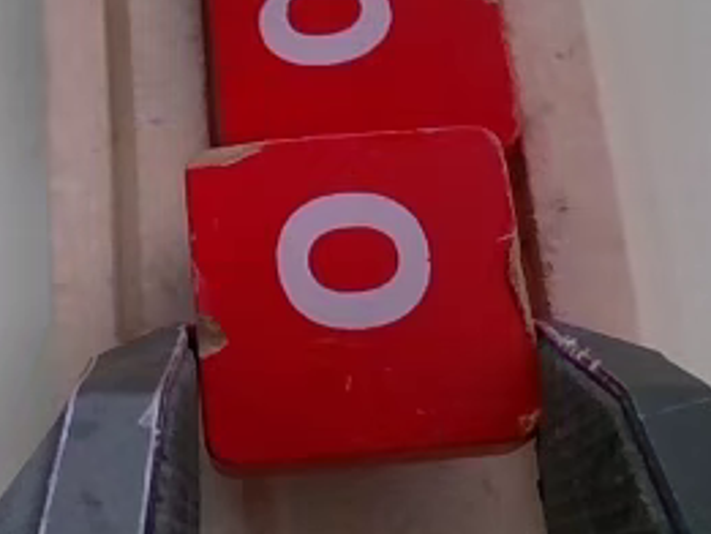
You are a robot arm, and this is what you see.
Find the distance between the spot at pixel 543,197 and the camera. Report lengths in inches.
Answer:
4.6
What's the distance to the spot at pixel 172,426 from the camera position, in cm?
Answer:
8.0
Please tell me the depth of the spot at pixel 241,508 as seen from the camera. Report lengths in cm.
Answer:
10.9
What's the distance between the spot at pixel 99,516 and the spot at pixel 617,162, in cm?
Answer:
7.6
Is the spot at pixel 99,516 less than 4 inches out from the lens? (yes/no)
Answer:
Yes.
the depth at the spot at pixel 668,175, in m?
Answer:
0.122
